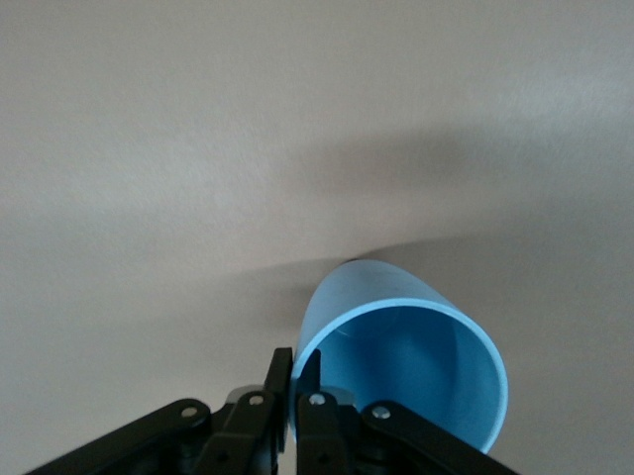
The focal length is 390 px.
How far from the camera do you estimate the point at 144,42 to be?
0.676 ft

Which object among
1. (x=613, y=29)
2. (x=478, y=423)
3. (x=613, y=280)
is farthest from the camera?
(x=613, y=280)

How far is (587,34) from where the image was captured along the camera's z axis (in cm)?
19.8

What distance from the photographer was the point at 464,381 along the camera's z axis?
0.165 meters

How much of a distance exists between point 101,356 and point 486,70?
0.284m

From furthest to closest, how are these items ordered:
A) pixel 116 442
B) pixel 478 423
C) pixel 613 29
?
1. pixel 613 29
2. pixel 478 423
3. pixel 116 442

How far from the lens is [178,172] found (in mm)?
219

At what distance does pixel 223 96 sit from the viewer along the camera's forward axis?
8.27 inches

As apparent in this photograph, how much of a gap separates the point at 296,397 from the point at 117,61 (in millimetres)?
200

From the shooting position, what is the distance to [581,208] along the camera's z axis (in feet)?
0.706

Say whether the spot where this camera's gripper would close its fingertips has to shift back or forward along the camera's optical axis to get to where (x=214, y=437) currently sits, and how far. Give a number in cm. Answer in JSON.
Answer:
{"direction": "back", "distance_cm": 7.1}

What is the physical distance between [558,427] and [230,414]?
0.228 meters

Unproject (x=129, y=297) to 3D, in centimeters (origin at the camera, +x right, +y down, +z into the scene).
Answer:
(-11.7, 3.4, 23.4)

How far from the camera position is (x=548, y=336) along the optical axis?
0.756 ft

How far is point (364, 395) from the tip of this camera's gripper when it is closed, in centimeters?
4.3

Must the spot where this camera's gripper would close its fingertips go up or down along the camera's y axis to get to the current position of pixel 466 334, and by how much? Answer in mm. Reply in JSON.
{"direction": "up", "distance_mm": 24}

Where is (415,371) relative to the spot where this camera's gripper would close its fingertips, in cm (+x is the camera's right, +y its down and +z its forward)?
(5.9, 0.4, 3.2)

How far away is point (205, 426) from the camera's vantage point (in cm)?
10.9

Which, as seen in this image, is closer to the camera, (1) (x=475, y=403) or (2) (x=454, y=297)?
(1) (x=475, y=403)

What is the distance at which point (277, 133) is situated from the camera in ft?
0.698

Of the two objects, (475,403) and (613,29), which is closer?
(475,403)

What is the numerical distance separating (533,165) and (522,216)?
28 millimetres

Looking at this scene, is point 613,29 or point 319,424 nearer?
point 319,424

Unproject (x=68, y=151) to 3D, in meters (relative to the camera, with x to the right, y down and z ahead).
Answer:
(-0.144, -0.052, 0.219)

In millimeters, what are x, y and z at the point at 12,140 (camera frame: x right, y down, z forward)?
(-176, -58, 218)
